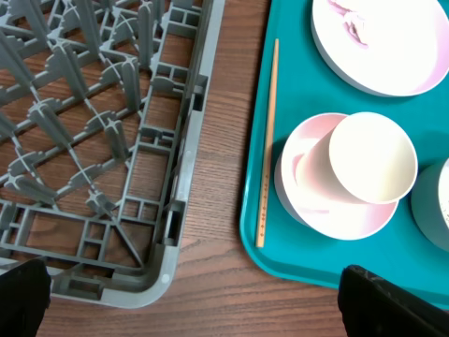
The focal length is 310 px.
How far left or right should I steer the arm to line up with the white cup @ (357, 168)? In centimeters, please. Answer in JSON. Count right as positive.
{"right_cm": 12.8}
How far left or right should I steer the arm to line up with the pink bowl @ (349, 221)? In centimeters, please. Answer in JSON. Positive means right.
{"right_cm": 14.5}
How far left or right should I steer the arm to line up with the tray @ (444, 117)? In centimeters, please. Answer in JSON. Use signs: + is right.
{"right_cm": 30.9}
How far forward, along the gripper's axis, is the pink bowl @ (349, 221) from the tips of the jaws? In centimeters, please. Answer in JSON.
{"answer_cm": 16.3}
